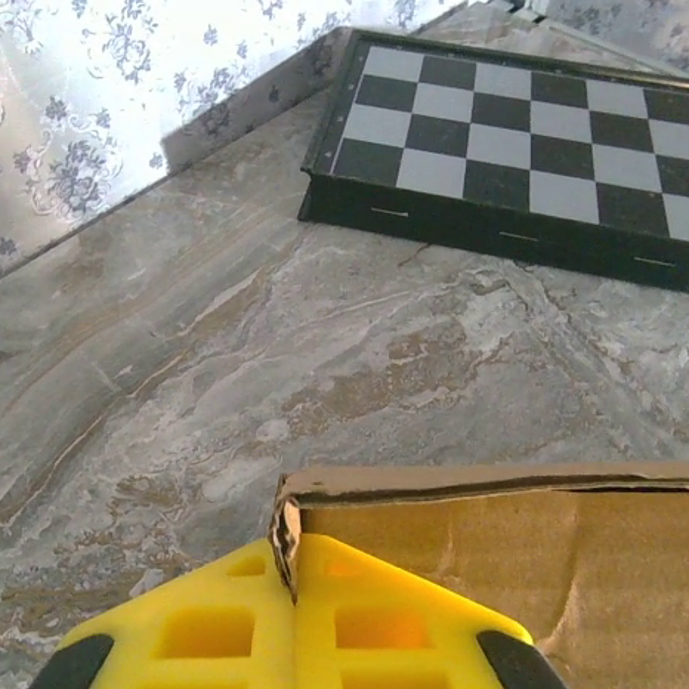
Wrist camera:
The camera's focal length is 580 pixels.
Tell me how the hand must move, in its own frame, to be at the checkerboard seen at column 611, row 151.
right: 20.8 cm; up: 3.1 cm; forward: 32.7 cm

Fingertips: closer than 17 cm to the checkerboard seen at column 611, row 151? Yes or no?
no

